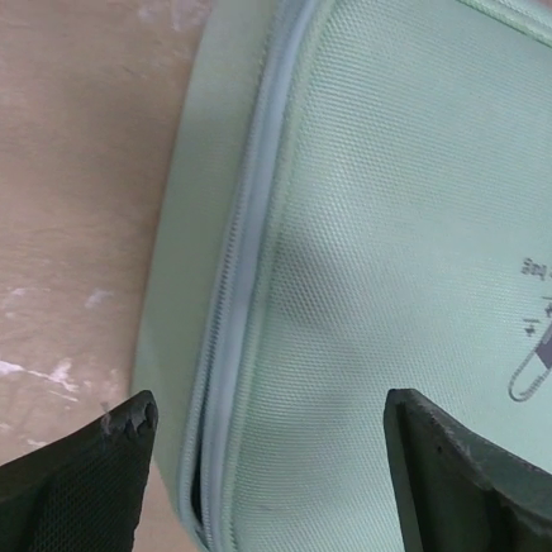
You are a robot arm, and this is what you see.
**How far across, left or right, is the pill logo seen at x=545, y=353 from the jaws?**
0.104 meters right

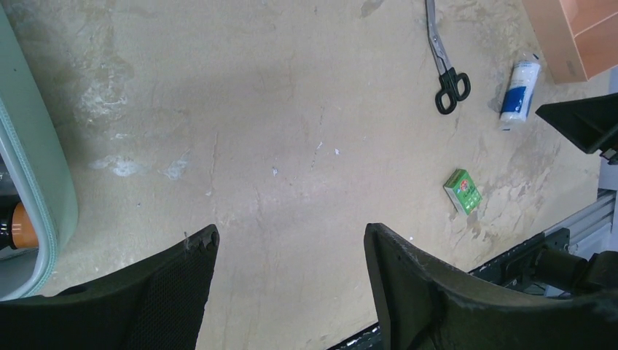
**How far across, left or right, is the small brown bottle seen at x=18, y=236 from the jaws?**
0.166 meters left

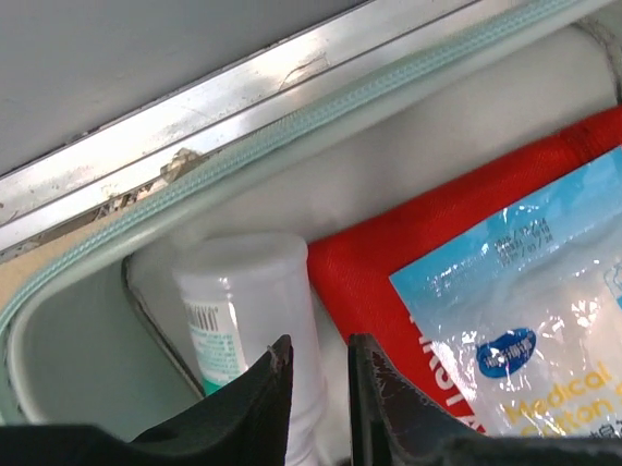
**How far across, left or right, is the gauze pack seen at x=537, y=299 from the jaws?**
0.075 meters right

